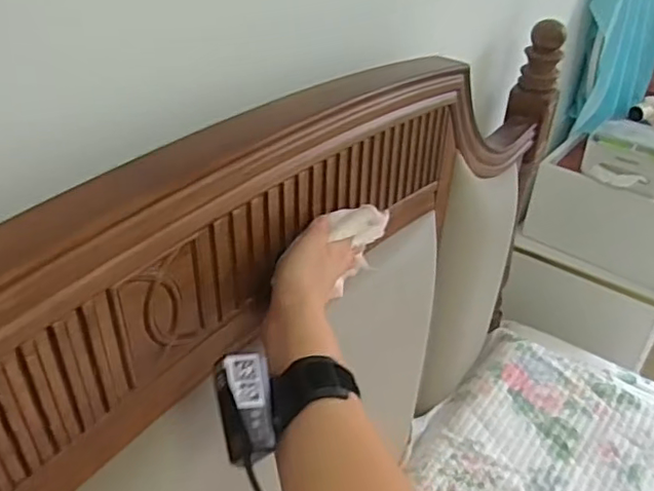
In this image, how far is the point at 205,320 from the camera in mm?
489

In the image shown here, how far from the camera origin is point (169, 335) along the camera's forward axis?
0.458 metres

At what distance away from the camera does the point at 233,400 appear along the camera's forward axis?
40.1 centimetres

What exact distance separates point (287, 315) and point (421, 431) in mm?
677

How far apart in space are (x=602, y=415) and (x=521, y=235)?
1.894 ft

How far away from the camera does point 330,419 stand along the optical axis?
0.397 meters

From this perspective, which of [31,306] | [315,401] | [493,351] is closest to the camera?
[31,306]

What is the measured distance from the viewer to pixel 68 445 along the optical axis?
1.347 ft

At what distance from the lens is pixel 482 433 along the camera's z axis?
1.050m

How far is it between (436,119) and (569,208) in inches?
34.58

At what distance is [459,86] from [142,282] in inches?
18.86

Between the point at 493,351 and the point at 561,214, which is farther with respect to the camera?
the point at 561,214

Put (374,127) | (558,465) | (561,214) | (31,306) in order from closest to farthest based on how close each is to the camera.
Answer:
1. (31,306)
2. (374,127)
3. (558,465)
4. (561,214)

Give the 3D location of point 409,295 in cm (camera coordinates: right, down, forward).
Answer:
(11.4, 6.9, 84.0)

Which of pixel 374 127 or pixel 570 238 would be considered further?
pixel 570 238

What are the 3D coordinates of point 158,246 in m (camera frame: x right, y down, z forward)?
(-0.113, 0.000, 0.407)

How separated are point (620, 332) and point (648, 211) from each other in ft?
0.980

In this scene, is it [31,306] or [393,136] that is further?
[393,136]

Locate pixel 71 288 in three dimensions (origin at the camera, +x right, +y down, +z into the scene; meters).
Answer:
(-0.151, 0.025, 0.358)

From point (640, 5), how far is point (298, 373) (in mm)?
1468

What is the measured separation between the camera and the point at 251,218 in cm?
48.5

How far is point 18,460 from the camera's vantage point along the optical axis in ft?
1.246

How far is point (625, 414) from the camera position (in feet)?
3.607
